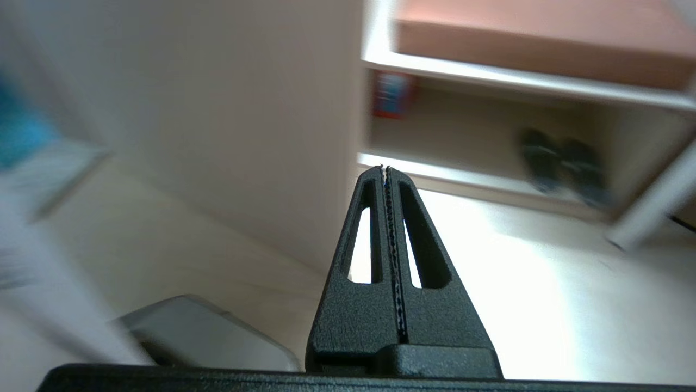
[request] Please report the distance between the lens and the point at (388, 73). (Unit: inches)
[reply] 45.5
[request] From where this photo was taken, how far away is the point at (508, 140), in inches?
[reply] 47.1
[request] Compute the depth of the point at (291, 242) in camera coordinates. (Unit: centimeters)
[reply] 89.9
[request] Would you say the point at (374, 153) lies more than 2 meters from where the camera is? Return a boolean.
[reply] False
